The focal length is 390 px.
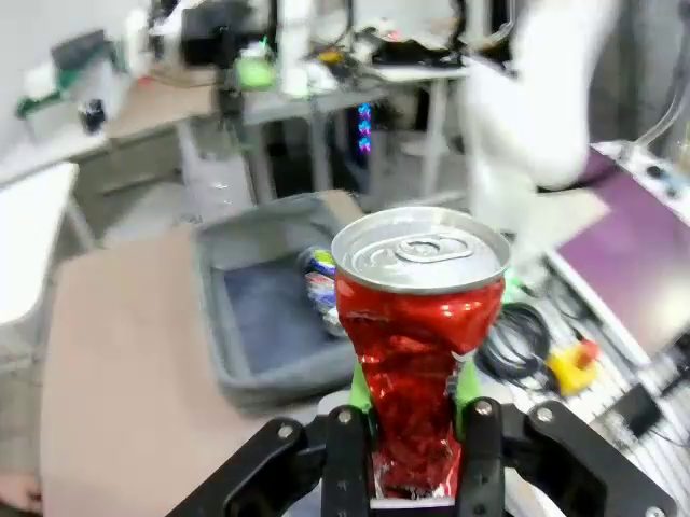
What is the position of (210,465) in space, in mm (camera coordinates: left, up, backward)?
(154, -231, -390)

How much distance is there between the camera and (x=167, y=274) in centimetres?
60.0

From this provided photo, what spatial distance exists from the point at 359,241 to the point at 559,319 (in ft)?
2.382

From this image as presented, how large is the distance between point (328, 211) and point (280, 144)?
63.58 inches

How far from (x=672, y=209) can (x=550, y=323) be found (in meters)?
0.476

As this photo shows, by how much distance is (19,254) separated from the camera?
2.086 feet

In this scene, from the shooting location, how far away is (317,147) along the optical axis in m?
1.604

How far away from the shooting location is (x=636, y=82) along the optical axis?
183.7 centimetres

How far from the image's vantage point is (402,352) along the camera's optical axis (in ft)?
0.333

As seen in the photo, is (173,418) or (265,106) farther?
(265,106)

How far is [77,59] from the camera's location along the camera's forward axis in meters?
1.376

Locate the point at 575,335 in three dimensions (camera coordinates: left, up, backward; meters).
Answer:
(-0.447, -0.138, -0.661)

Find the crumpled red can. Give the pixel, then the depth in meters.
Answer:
[415, 357], 0.101 meters

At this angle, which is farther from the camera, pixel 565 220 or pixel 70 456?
pixel 565 220

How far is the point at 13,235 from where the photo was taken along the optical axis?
26.83 inches

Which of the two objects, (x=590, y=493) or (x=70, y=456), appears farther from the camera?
(x=70, y=456)

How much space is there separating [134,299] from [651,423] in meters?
0.792

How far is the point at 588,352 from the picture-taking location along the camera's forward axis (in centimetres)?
53.7
